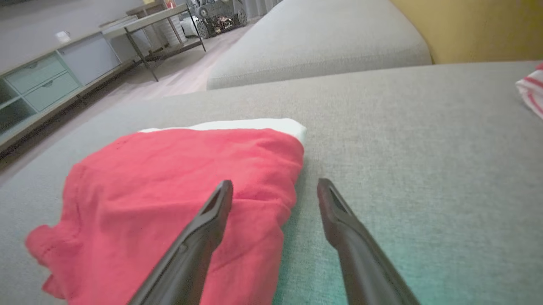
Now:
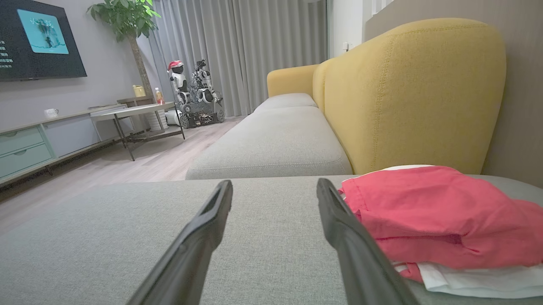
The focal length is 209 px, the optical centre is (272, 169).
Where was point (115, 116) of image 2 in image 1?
[126, 29]
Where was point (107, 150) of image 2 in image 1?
[131, 73]
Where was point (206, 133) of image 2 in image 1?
[229, 41]
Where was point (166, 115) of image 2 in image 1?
[182, 25]
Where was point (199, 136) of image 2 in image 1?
[221, 45]
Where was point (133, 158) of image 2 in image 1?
[156, 79]
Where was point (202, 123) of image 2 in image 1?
[222, 29]
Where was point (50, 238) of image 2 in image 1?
[54, 172]
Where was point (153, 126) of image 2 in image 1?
[170, 40]
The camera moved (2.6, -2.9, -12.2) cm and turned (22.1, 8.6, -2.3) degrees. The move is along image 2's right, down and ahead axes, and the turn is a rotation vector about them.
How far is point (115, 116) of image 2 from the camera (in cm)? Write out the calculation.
In image 1: (126, 29)
Lens distortion: too large to triangulate
Estimated depth ≈ 188.8 cm
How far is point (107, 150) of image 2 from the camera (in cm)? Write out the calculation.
In image 1: (131, 73)
Lens distortion: small
Without the rotation = (131, 73) rotated by (-22.1, -8.6, 2.3) degrees = (101, 148)
Shift in x = 101 - 107 = -6 px, too small to triangulate
Estimated depth ≈ 250.7 cm
